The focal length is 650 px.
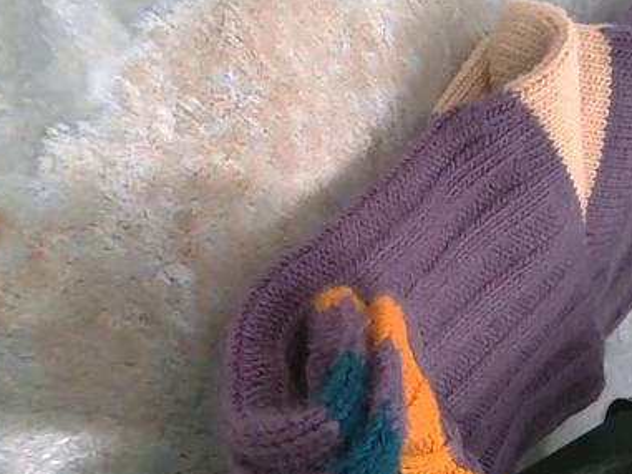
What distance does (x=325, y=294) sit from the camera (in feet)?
0.32

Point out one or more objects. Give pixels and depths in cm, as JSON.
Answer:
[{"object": "purple sock", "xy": [506, 244], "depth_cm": 12.1}]

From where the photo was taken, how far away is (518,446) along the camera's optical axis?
141mm

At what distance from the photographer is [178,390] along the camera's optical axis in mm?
93

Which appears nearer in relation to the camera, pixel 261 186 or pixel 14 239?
pixel 14 239

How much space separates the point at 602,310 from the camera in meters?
0.16

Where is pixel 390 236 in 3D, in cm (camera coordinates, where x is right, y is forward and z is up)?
(1.2, 10.8, 0.0)

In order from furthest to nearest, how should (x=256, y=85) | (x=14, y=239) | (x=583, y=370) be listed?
(x=583, y=370)
(x=256, y=85)
(x=14, y=239)

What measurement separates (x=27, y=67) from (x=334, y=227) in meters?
0.05

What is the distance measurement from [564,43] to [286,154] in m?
0.06

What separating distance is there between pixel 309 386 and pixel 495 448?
2.58 inches

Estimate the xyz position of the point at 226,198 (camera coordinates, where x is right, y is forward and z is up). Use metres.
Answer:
(-0.013, 0.096, 0.006)

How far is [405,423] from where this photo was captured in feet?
0.28

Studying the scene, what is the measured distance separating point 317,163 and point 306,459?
0.05 metres

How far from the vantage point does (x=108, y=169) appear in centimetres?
8.3

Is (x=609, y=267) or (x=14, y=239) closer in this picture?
(x=14, y=239)

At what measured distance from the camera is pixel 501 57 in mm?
126

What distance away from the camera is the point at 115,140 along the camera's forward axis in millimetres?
83
